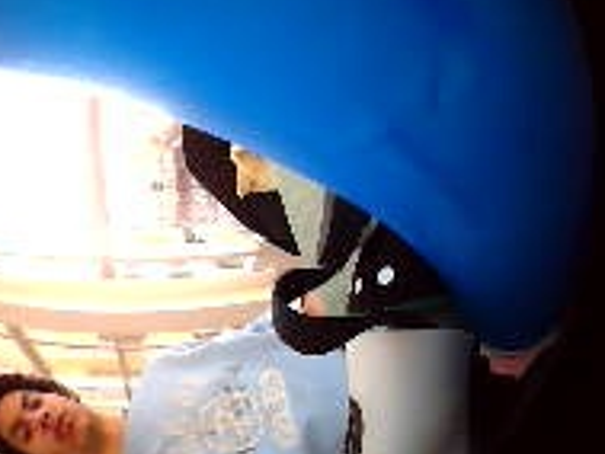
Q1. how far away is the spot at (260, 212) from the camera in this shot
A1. 2.6 ft

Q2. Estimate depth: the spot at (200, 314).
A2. 4.5 ft

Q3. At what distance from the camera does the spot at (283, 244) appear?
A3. 2.6 ft

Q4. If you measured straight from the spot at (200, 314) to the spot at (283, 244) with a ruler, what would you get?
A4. 3.0 ft

